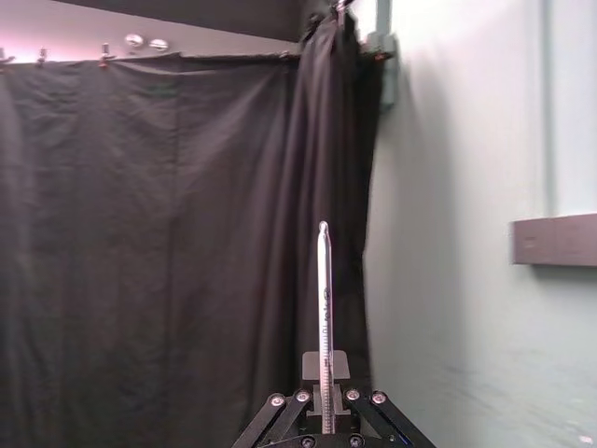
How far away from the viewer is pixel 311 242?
1.013 metres

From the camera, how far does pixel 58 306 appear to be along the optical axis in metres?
1.269

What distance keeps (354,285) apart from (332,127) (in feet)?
1.501

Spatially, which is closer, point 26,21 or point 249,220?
point 249,220

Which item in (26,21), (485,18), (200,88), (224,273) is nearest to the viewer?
(485,18)

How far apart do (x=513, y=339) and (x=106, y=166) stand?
4.414 ft

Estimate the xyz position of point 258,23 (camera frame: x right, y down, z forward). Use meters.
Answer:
(-0.310, -1.472, 2.605)

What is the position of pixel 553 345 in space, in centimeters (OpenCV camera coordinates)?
(46.1, 21.3, 66.8)

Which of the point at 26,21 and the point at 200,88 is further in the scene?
the point at 26,21

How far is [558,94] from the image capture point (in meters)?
0.679

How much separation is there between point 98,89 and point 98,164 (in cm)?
30.0

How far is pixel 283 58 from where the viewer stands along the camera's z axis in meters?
1.334

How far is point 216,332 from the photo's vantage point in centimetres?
120.5

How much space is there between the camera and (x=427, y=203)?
1079 millimetres

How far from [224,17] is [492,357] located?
2.697 metres

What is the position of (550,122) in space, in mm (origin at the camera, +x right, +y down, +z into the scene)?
(472, -204, 691)

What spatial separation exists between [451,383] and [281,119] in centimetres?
95.7

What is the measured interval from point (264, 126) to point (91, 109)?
0.660 metres

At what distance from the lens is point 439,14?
1062 mm

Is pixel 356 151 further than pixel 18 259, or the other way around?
pixel 18 259

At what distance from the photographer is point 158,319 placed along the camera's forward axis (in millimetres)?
1229

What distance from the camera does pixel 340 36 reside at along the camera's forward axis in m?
1.099

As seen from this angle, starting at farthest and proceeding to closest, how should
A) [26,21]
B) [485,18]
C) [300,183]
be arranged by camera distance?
1. [26,21]
2. [300,183]
3. [485,18]
